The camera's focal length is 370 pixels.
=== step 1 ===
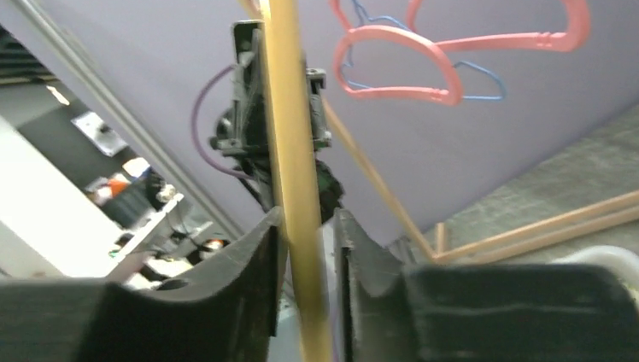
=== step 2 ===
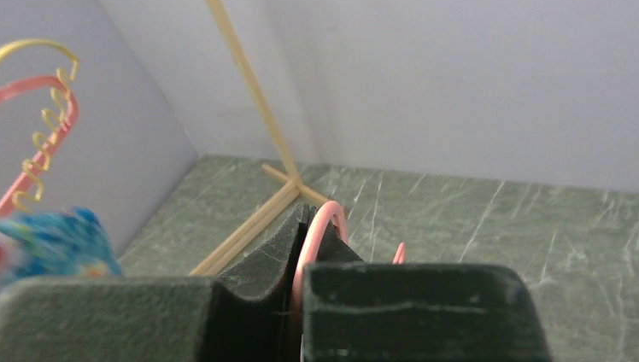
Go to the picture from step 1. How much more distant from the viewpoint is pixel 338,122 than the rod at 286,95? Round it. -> About 19in.
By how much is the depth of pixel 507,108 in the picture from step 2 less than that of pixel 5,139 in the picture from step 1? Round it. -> 122in.
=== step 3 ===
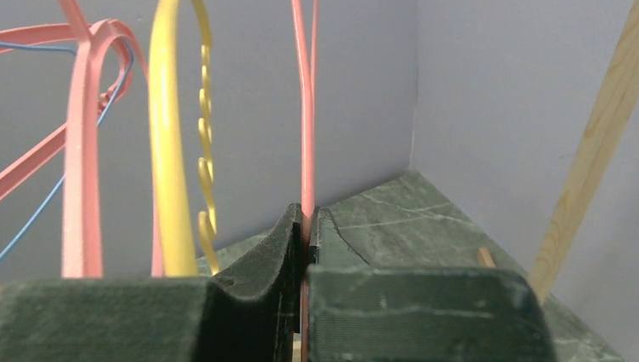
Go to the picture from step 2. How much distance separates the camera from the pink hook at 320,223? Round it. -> About 5in.
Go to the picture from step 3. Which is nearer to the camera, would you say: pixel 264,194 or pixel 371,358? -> Pixel 371,358.
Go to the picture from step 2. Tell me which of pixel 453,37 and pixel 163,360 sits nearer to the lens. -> Pixel 163,360.
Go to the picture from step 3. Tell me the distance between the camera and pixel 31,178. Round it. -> About 21in.
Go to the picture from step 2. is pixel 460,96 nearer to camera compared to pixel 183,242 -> Yep.
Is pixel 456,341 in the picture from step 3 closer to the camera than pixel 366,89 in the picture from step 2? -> Yep.
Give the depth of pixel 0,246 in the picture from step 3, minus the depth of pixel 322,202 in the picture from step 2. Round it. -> -8in.
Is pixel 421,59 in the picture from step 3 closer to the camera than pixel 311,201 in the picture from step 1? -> Nope.
